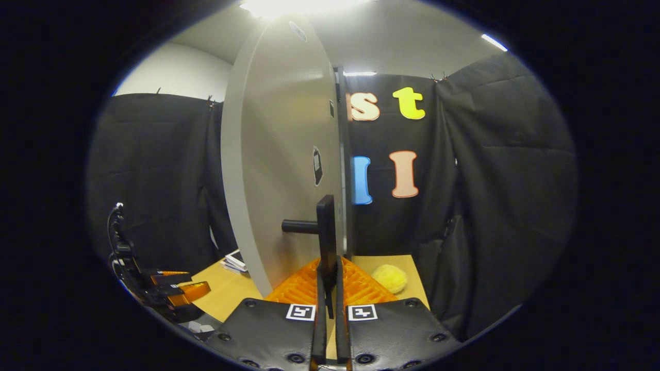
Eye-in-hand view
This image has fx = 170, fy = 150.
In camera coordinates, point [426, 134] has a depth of 0.883 metres.
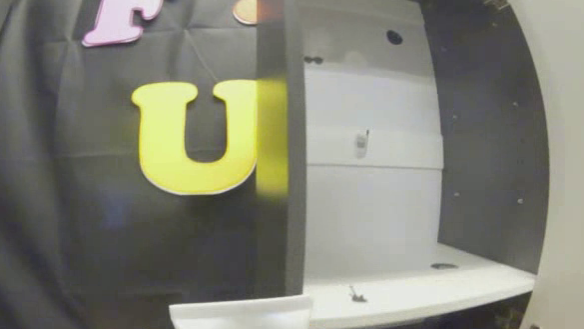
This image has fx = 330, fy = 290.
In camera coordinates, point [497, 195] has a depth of 0.454 metres.
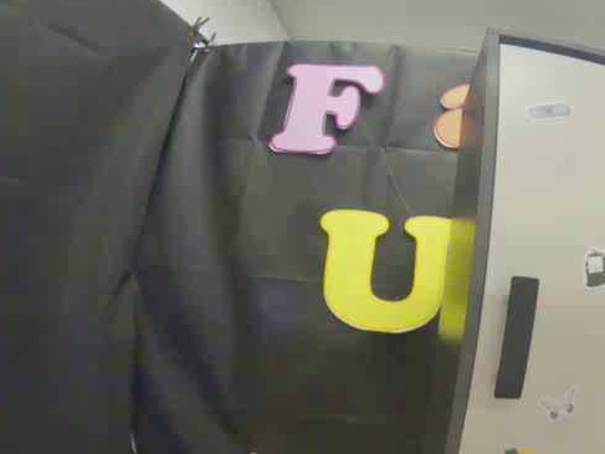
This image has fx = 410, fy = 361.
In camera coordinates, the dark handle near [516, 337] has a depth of 0.347 metres.
